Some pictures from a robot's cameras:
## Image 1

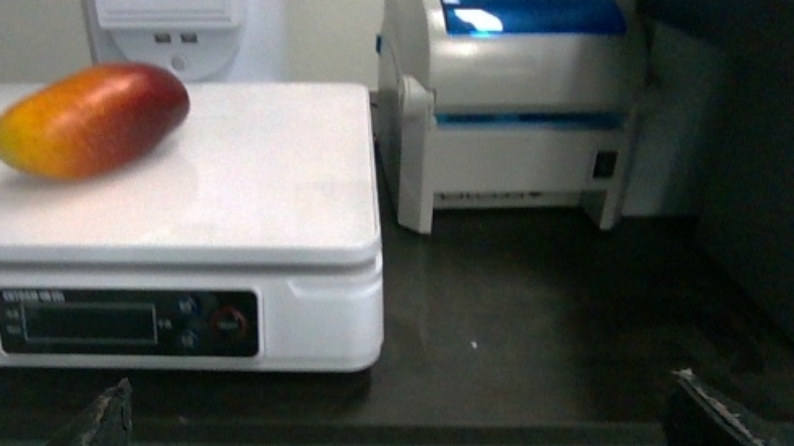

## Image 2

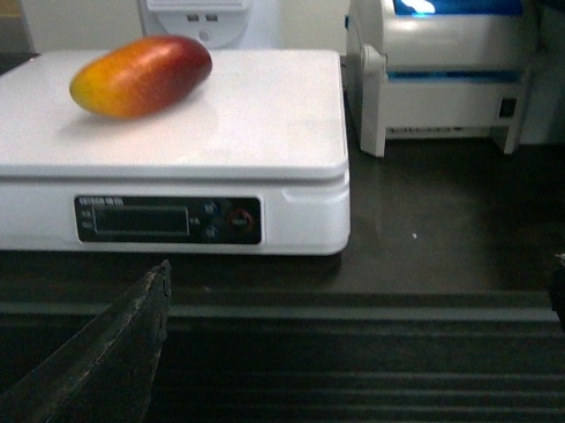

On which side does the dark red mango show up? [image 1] Left.
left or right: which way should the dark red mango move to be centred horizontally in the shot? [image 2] Right.
